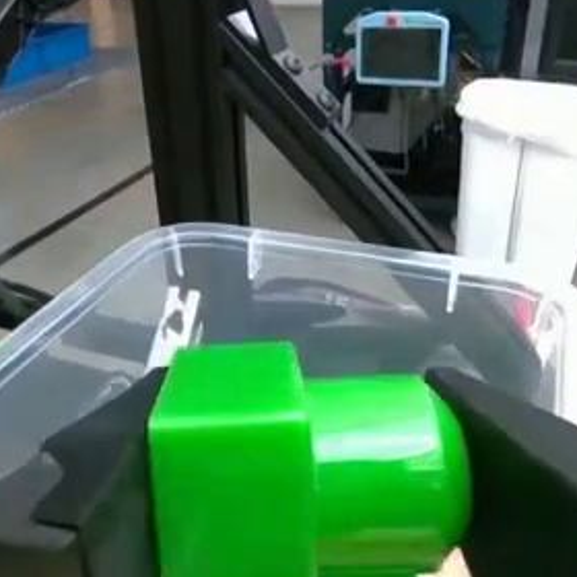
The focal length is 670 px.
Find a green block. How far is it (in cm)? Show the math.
Location: (231, 427)
Edge pixels: (155, 503), (315, 493)
Apparent size = √((315 − 155)² + (503 − 493)²) = 160 px
Real size ≈ 1.9 cm
Distance = focal length × real size ÷ apparent size = 670 × 1.9 ÷ 160 = 8.0 cm
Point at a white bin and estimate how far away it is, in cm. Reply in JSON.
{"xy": [547, 130], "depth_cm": 177.6}
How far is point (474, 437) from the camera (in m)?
0.09
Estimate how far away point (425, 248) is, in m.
0.28
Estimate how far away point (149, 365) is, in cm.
32.2
